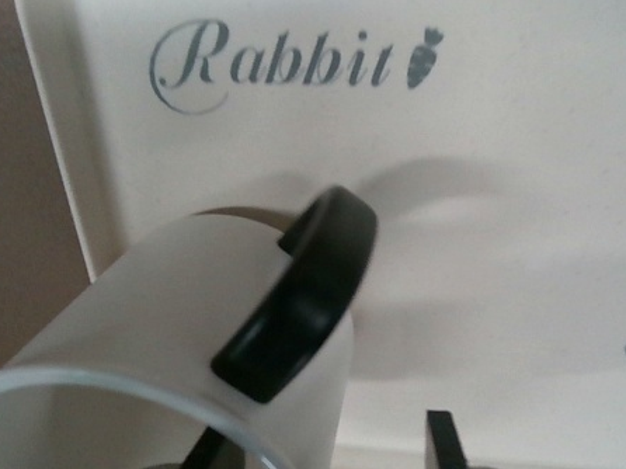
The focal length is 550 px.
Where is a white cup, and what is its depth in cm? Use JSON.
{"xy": [83, 412], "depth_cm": 16.7}
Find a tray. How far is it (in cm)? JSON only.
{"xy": [560, 97], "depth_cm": 15.2}
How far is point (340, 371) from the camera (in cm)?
17.0
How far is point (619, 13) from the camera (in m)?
0.140
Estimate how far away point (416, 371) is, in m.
0.203
